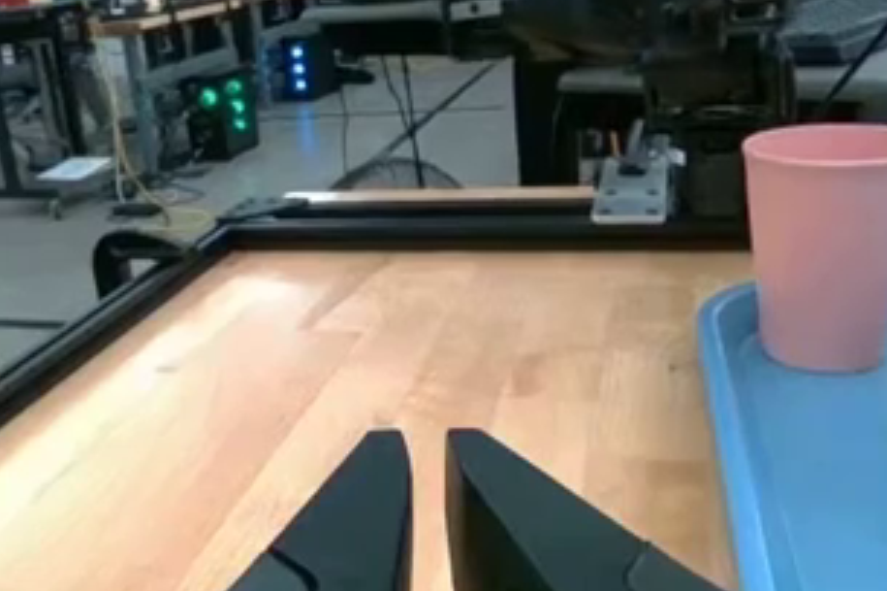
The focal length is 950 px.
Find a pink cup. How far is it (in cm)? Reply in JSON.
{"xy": [833, 173], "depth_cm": 41.5}
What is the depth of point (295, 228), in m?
0.761
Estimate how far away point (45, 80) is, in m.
4.678
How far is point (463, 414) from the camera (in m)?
0.467
